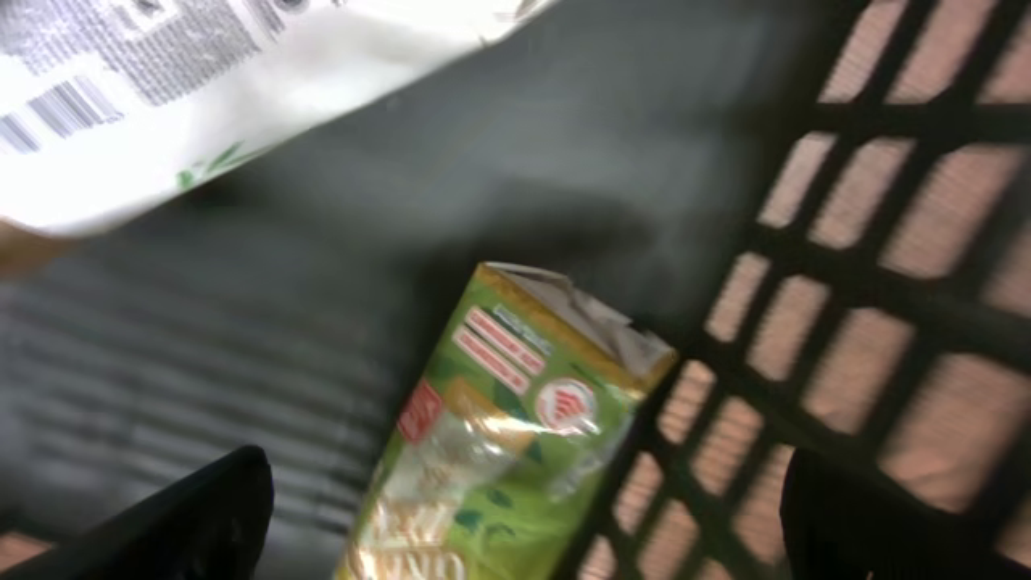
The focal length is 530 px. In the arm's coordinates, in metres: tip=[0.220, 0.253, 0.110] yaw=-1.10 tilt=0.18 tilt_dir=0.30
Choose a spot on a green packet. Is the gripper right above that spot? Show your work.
Green packet: at (542, 376)
Where the gripper would land: (507, 352)
Error right in the picture ≈ 0.009 m
Error up in the picture ≈ -0.006 m
Picture right, in the arm's axes = (cos(yaw), sin(yaw)) = (cos(-1.10), sin(-1.10)) = (0.454, -0.891)
Picture up, in the arm's axes = (-sin(yaw), cos(yaw)) = (0.891, 0.454)
Move = error right × picture right + error up × picture up = 0.009 × (0.454, -0.891) + (-0.006) × (0.891, 0.454) = (-0.001, -0.011) m
Goal = tip + move = (0.220, 0.253) + (-0.001, -0.011) = (0.219, 0.242) m
Length of the move = √((-0.001)² + (-0.011)²) = 0.011 m
Lined up (within 0.02 m)? 0.011 < 0.02, so yes
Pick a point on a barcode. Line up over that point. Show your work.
Barcode: at (73, 107)
Where the gripper would land: (507, 352)
Error right in the picture ≈ -0.104 m
Error up in the picture ≈ 0.066 m
Picture right, in the arm's axes = (cos(yaw), sin(yaw)) = (cos(-1.10), sin(-1.10)) = (0.454, -0.891)
Picture up, in the arm's axes = (-sin(yaw), cos(yaw)) = (0.891, 0.454)
Move = error right × picture right + error up × picture up = -0.104 × (0.454, -0.891) + 0.066 × (0.891, 0.454) = (0.012, 0.123) m
Goal = tip + move = (0.220, 0.253) + (0.012, 0.123) = (0.232, 0.376) m
Length of the move = √(0.012² + 0.123²) = 0.124 m
Already lined up (within 0.02 m)? 0.124 ≥ 0.02, so no
